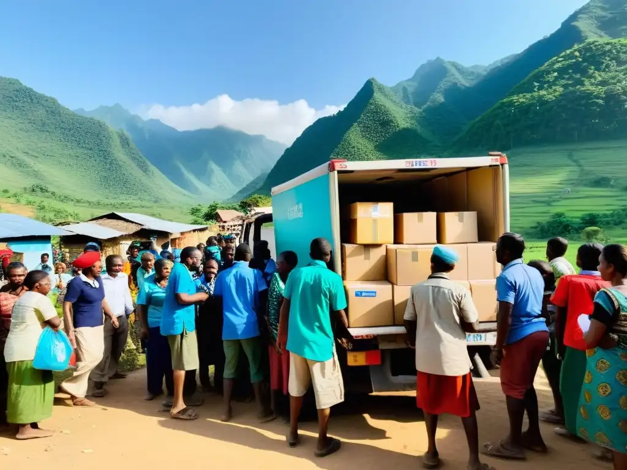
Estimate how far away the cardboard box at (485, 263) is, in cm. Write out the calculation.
Endpoints: (483, 241), (483, 280)
Physical span ≈ 34.5 cm
Span in pixels = 280 - 241 = 39 px
Focal length ≈ 440 px
Depth = focal length * physical span / span in pixels = 440 * 34.5 / 39 = 389.2 cm
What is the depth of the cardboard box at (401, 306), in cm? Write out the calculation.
Endpoints: (402, 285), (402, 324)
Physical span ≈ 33.5 cm
Span in pixels = 324 - 285 = 39 px
Depth = focal length * physical span / span in pixels = 440 * 33.5 / 39 = 377.9 cm
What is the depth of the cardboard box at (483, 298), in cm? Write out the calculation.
Endpoints: (482, 279), (485, 321)
Physical span ≈ 36.7 cm
Span in pixels = sqrt((485 - 482)^2 + (321 - 279)^2) = 42 px
Depth = focal length * physical span / span in pixels = 440 * 36.7 / 42 = 384.5 cm
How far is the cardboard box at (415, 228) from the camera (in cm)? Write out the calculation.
Endpoints: (394, 228), (436, 228)
Physical span ≈ 38.2 cm
Span in pixels = 436 - 394 = 42 px
Depth = focal length * physical span / span in pixels = 440 * 38.2 / 42 = 400.2 cm
